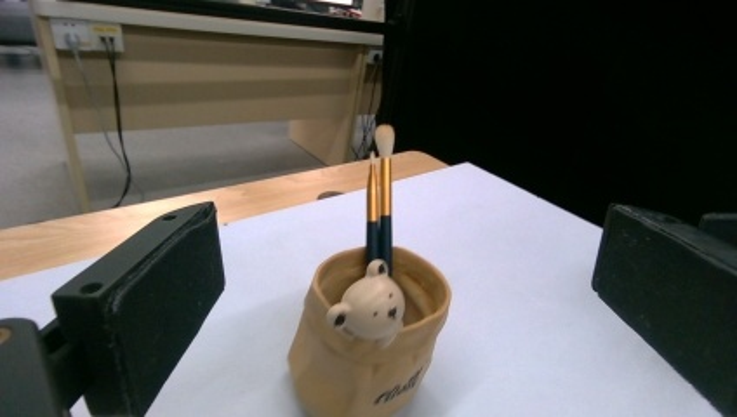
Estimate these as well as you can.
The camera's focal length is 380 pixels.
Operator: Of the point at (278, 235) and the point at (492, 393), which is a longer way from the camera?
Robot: The point at (278, 235).
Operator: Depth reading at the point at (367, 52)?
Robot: About 6.0 feet.
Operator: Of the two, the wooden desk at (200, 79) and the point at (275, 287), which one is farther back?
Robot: The wooden desk at (200, 79).
